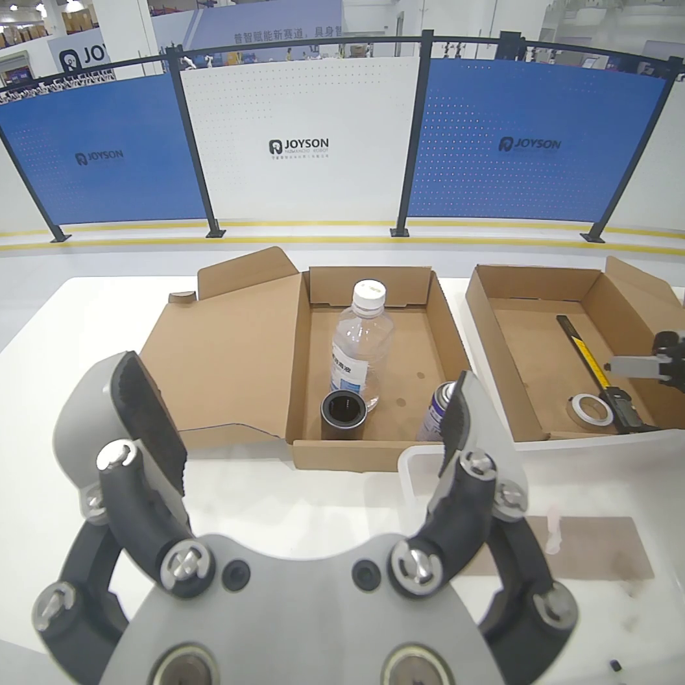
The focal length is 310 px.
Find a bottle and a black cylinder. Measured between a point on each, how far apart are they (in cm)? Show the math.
Bottle: at (363, 334), depth ≈ 31.1 cm
Black cylinder: at (343, 412), depth ≈ 35.1 cm
Offset across the image ≈ 8.7 cm
Depth offset = 35.1 - 31.1 = 4.0 cm
Straight-line distance = √(offset across the image² + depth offset²) = √(8.7² + 4.0²) = 9.6 cm
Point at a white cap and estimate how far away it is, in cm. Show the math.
Position in the image: (369, 293)
Edge pixels: (367, 316), (370, 279)
Size in pixels = √((370 - 367)² + (316 - 279)²) = 37 px
True size ≈ 3.5 cm
Distance from the camera = focal length · true size / size in pixels = 310 · 3.5 / 37 = 29.3 cm
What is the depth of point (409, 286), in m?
0.517
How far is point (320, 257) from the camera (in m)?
2.165
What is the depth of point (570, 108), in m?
1.674
